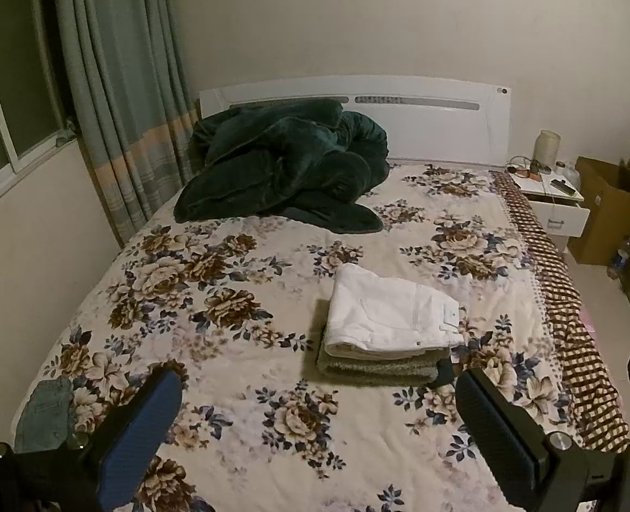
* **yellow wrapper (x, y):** No yellow wrapper in view.
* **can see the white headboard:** Yes.
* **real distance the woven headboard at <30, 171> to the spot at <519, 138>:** No woven headboard visible.
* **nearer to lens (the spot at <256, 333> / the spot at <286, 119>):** The spot at <256, 333>.
